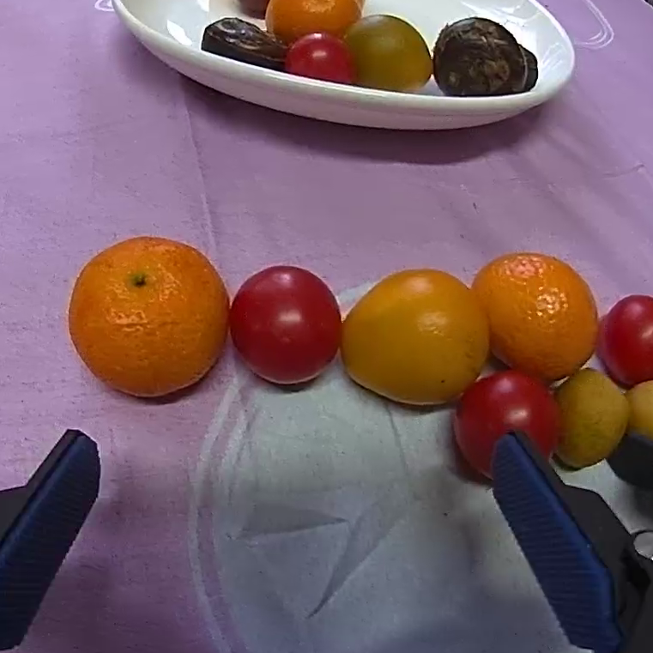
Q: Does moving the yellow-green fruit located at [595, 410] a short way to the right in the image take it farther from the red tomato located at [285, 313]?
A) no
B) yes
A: B
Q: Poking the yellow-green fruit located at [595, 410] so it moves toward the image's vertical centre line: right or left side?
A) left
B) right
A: B
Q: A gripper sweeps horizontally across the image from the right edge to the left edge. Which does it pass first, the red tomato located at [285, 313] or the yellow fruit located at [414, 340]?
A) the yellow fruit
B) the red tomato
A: A
